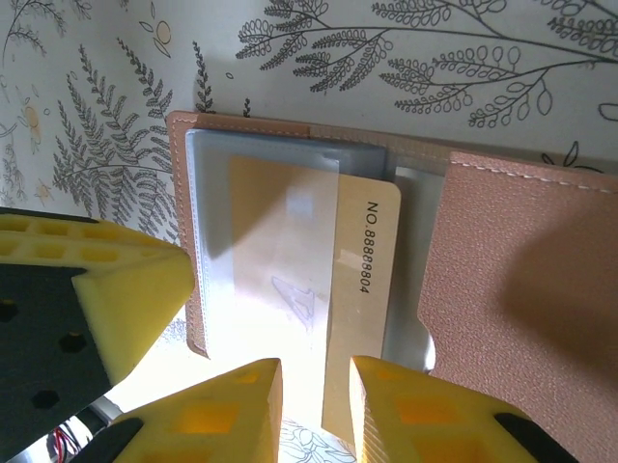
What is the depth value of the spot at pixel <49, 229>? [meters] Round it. 0.12 meters
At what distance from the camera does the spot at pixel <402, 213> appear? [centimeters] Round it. 10 centimeters
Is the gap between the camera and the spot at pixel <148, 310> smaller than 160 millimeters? yes
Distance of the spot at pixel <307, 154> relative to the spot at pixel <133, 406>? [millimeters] 238 millimeters
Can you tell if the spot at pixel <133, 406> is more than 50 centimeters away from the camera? no
